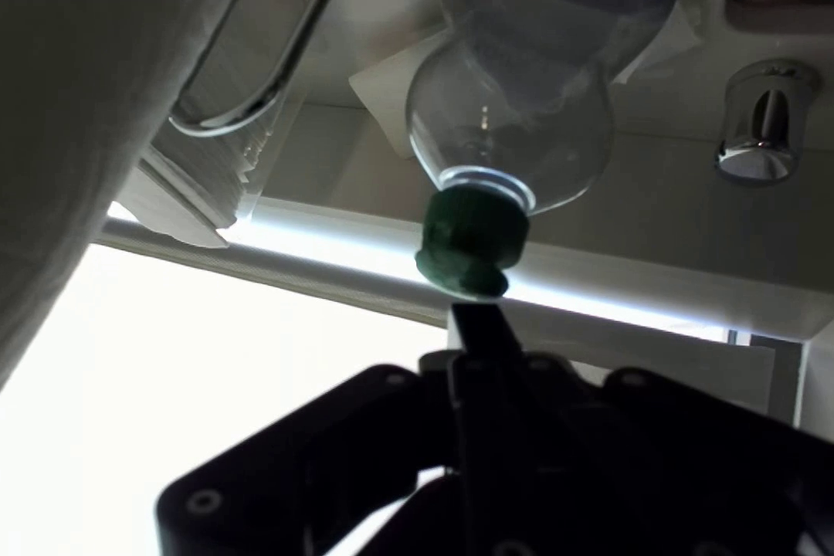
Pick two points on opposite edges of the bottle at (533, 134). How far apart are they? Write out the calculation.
Real span ~ 6.6 cm
Opposite edges: (411, 83), (604, 164)
Span in the image = sqrt((604 - 411)**2 + (164 - 83)**2) = 209 px
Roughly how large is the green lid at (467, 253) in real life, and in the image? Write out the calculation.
Real span ~ 3.0 cm
Opposite edges: (456, 294), (486, 191)
Span in the image = sqrt((486 - 456)**2 + (294 - 191)**2) = 107 px
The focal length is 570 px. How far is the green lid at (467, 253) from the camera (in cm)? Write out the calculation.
Distance = focal length * real span / span in the image = 570 * 3.0 / 107 = 16.0 cm
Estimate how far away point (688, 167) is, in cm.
40.3
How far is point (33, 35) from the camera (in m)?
0.08
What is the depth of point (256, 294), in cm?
60.2
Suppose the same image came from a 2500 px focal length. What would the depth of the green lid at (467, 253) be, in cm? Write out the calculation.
Distance = focal length * real span / span in the image = 2500 * 3.0 / 107 = 70.1 cm
